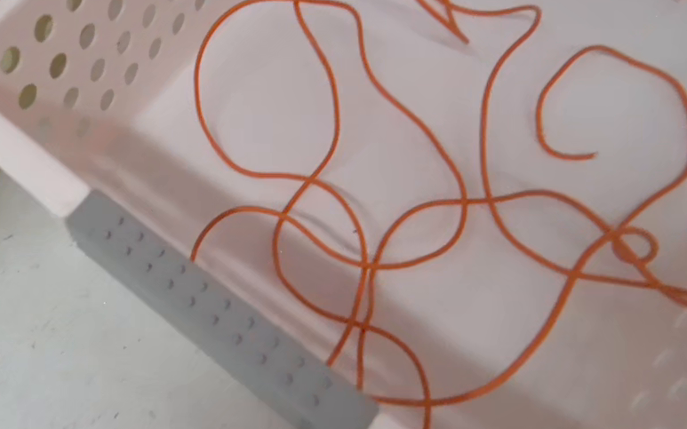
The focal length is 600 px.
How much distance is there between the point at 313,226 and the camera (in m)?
0.230

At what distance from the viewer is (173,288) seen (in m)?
0.128

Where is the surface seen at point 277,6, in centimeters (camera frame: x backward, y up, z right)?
(-27.7, 8.7, -3.2)

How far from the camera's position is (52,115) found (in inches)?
7.62

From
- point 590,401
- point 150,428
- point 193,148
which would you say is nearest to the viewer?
point 150,428

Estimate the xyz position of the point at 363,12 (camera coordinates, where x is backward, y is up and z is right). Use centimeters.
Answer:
(-28.0, 8.2, 0.5)

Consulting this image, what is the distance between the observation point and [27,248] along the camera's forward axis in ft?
0.689

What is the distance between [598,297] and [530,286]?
0.021 meters

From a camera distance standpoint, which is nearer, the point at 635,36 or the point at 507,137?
the point at 507,137

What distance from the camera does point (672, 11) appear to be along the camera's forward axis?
29.7cm

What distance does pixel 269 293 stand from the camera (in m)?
0.214

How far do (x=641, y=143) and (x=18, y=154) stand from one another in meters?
0.225

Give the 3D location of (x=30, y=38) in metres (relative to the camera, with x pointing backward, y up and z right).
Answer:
(-0.169, 0.052, -0.096)

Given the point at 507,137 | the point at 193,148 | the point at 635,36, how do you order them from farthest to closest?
the point at 635,36, the point at 507,137, the point at 193,148

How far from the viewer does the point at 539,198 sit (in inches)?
9.81

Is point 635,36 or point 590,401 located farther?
point 635,36

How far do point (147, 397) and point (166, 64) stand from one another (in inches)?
5.11

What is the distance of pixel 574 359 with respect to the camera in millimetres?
223

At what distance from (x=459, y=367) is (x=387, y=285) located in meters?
0.033

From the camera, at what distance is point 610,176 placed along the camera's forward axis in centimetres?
25.8

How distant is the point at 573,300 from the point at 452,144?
66 mm

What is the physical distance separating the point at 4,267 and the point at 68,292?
2.9 cm

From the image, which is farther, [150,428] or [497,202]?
[497,202]
